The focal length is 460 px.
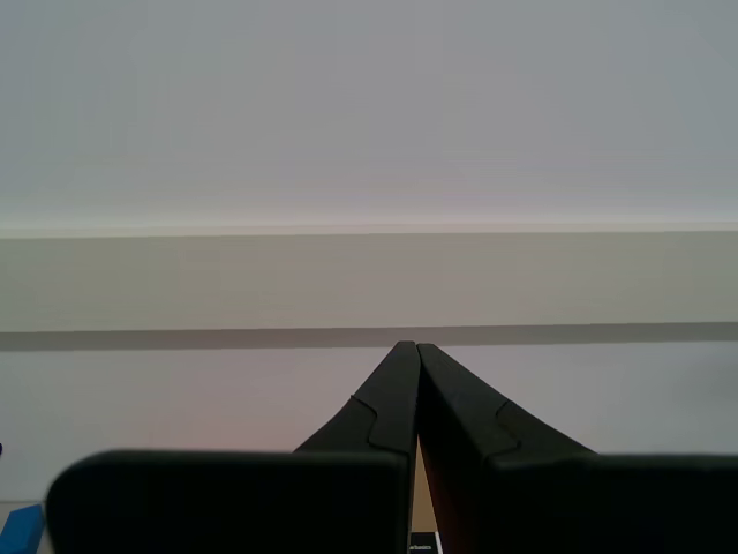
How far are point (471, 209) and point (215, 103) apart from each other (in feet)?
0.40

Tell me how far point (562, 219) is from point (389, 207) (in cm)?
7.9

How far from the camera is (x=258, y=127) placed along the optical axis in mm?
197

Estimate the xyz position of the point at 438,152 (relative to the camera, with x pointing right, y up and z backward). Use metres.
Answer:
(0.031, 0.054, -0.199)

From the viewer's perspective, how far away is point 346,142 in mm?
199

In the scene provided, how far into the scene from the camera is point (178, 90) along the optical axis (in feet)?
0.63

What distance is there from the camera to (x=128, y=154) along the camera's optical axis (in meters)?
0.20

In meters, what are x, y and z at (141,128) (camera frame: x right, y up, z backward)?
(-0.099, 0.065, -0.198)

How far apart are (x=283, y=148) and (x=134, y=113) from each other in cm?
6.6

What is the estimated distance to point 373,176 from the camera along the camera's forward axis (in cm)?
20.3

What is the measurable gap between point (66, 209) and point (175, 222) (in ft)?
0.17

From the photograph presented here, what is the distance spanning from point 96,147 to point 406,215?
142 millimetres

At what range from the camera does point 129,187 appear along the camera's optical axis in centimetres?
20.7

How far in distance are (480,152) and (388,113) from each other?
0.04 metres

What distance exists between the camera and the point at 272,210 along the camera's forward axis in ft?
0.69

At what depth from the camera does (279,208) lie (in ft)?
0.69

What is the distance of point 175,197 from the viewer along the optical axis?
208 mm

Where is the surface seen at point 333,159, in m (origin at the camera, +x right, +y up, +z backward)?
(-0.015, 0.052, -0.201)
